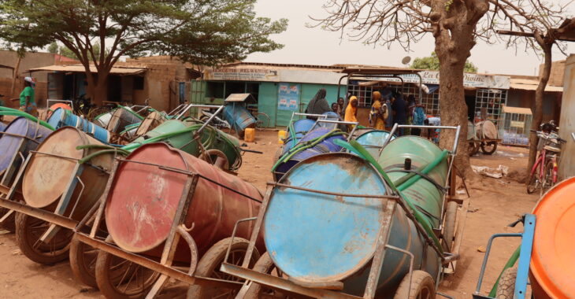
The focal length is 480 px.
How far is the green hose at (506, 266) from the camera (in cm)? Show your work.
Edge pixels: (520, 245), (490, 296)
True span: about 37.8 cm
Apparent span = sqrt((520 - 490)^2 + (296 - 245)^2) = 59 px
Distance from the camera = focal length * true span / apparent span = 480 * 37.8 / 59 = 307.5 cm
